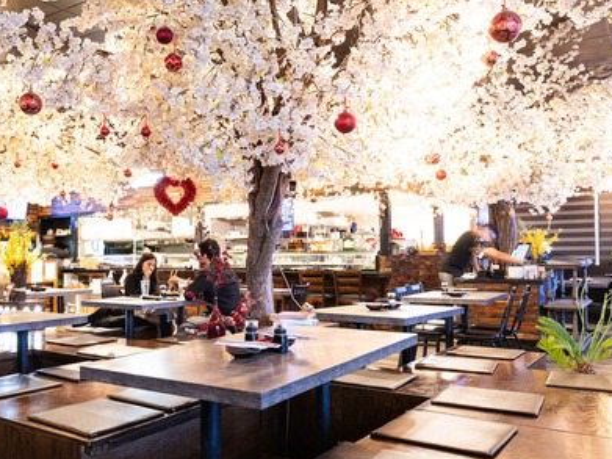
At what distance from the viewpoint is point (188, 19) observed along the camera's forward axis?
3296mm

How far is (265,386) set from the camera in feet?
6.88

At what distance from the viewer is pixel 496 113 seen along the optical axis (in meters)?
6.09

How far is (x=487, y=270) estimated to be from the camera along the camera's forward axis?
9.42 m

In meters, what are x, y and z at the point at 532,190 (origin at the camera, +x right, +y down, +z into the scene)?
(3.02, -0.53, 9.13)

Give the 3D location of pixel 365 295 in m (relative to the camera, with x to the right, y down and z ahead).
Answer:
(0.86, 1.01, 9.80)

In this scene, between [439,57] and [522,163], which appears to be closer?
[439,57]

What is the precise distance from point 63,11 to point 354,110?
416 centimetres

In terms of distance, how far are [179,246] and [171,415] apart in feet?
33.3

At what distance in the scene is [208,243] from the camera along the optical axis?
15.8 feet

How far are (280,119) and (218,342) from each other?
129 cm

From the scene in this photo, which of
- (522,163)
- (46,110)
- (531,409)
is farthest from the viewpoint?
(522,163)

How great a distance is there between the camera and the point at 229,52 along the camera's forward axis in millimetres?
3365

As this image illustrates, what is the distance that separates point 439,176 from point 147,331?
353 centimetres

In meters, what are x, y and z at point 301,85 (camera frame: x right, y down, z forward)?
(-0.04, -0.81, 3.55)

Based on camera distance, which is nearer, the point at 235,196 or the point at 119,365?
the point at 119,365

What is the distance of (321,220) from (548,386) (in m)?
8.71

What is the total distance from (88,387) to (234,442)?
0.90 meters

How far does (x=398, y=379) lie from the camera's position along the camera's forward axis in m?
3.79

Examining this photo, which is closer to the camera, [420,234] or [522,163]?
[522,163]

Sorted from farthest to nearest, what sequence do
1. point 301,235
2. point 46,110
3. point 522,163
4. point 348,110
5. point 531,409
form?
point 301,235, point 522,163, point 46,110, point 348,110, point 531,409

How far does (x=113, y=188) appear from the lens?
7.13 meters

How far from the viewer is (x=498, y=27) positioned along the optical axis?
3.24 meters
